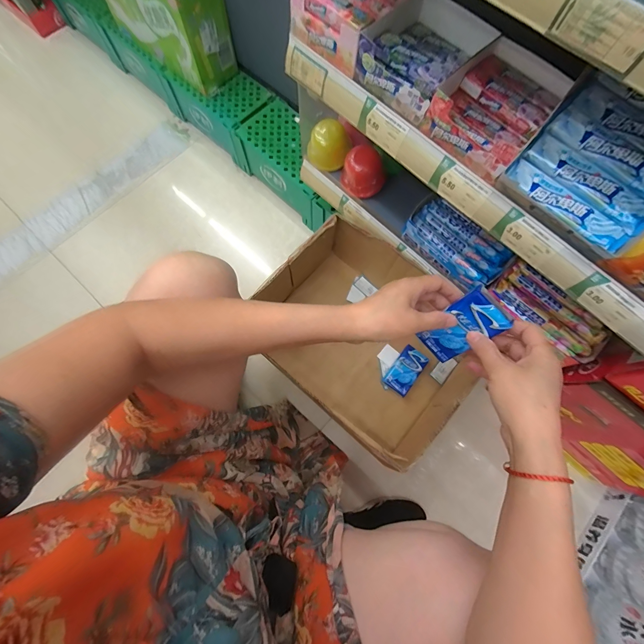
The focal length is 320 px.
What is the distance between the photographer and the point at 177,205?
0.840 m

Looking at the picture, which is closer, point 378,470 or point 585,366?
point 585,366

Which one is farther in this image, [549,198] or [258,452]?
[258,452]

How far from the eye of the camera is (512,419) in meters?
0.271

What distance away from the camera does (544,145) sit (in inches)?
12.90

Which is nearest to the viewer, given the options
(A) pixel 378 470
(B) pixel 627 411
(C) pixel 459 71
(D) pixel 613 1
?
(D) pixel 613 1

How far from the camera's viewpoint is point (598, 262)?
33.2 centimetres

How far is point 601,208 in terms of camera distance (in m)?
0.316

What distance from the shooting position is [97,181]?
84.5 cm

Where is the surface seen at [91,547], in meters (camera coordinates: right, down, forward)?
(-0.135, 0.132, 0.186)

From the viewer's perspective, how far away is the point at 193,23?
2.140ft

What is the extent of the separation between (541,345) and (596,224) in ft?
0.448

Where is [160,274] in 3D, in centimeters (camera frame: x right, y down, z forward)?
(-17.2, -5.1, 33.9)

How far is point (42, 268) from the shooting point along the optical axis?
796 millimetres

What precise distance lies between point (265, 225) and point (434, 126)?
0.551 meters

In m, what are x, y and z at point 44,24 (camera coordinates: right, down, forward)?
(-0.820, -0.879, 0.938)

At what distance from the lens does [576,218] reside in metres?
0.322

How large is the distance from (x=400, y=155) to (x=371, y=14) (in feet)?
0.501

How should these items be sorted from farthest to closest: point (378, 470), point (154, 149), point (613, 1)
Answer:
1. point (154, 149)
2. point (378, 470)
3. point (613, 1)

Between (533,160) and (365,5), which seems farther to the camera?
(365,5)

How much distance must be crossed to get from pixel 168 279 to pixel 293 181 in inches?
20.04

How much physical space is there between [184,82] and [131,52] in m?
0.204

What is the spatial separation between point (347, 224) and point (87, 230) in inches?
27.40
